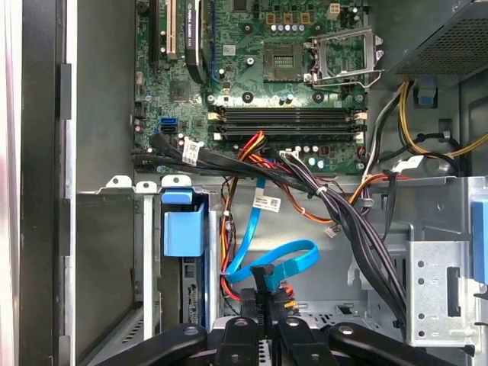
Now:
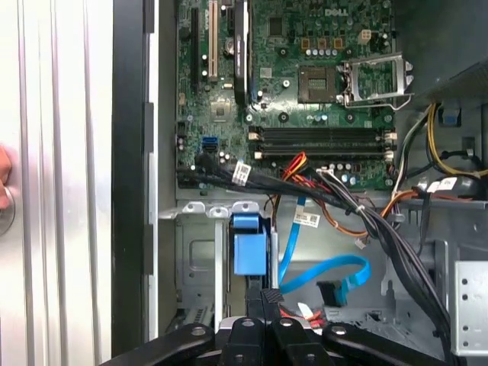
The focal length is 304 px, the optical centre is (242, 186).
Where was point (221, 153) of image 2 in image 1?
[180, 135]
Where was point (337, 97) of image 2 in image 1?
[304, 75]
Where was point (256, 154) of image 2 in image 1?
[215, 135]
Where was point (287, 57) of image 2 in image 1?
[252, 33]
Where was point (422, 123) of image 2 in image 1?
[395, 103]
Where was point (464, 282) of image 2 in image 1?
[420, 265]
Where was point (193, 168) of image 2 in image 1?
[150, 150]
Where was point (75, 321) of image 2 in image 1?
hidden
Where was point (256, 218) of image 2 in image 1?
[189, 193]
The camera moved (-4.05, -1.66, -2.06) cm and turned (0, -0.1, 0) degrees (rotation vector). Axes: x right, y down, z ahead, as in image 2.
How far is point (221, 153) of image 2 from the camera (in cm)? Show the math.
Match in image 1: (180, 135)
Lens distortion: small
With the camera's turn undone = (180, 135) rotated by (0, 0.1, 0) degrees = (181, 135)
Disparity in x = 181 - 221 = -40 px
Pixels from centre = 181 - 242 = -61 px
Depth = (focal length * move right - pixels from centre * move ahead) / disparity = (304 * (-4.05) - (-61) * (-2.06)) / (-40) = (-1231.2 - 125.66) / (-40) = -1356.86 / (-40) = 33.9 cm
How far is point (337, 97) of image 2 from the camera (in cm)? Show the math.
Match in image 1: (304, 75)
Lens distortion: small
With the camera's turn undone = (304, 75) rotated by (0, 0.1, 0) degrees = (305, 75)
Disparity in x = 305 - 337 = -32 px
Pixels from centre = 305 - 242 = 63 px
Depth = (focal length * move right - pixels from centre * move ahead) / disparity = (304 * (-4.05) - 63 * (-2.06)) / (-32) = (-1231.2 - (-129.78)) / (-32) = -1101.42 / (-32) = 34.4 cm
